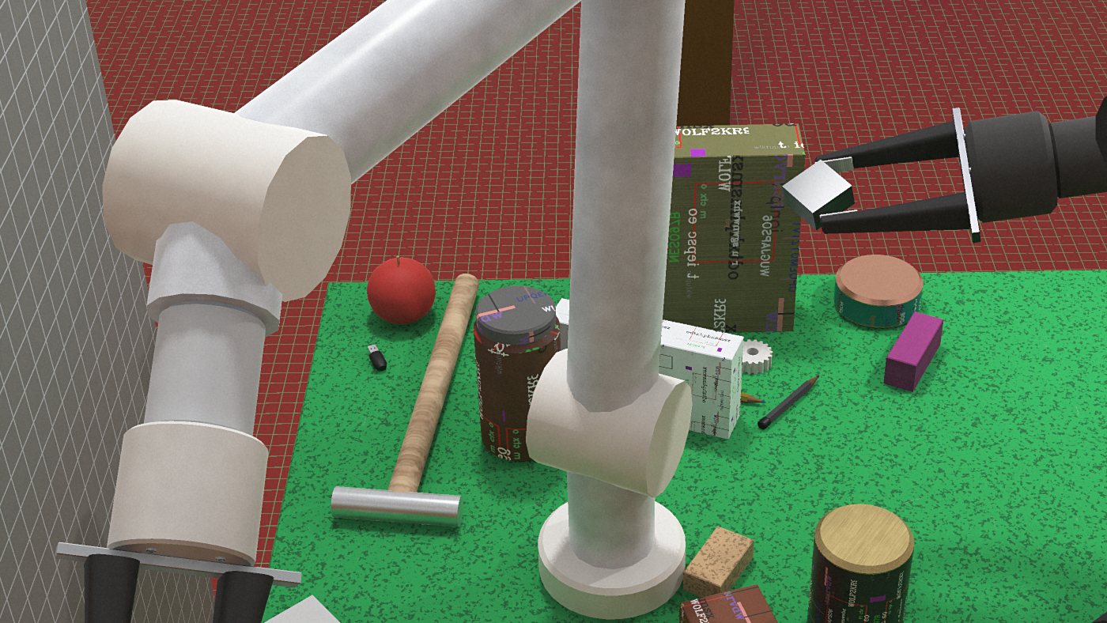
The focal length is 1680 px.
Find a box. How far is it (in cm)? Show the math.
Pixel: (718, 563)
Opposite edges: (699, 551), (737, 578)
Apparent span = sqrt((737 - 699)^2 + (578 - 551)^2) = 47 px
Physical span ≈ 3.8 cm
Distance from the camera = focal length * physical span / apparent span = 1680 * 3.8 / 47 = 135.8 cm
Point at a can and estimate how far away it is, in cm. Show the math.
Pixel: (878, 291)
Opposite edges: (835, 286), (921, 297)
Apparent span = sqrt((921 - 835)^2 + (297 - 286)^2) = 87 px
Physical span ≈ 8.3 cm
Distance from the camera = focal length * physical span / apparent span = 1680 * 8.3 / 87 = 160.3 cm
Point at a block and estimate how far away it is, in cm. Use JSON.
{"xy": [913, 351], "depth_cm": 155.9}
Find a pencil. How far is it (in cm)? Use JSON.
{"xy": [786, 403], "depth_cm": 154.1}
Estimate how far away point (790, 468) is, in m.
1.48
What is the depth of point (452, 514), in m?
1.42
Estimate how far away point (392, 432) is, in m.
1.54
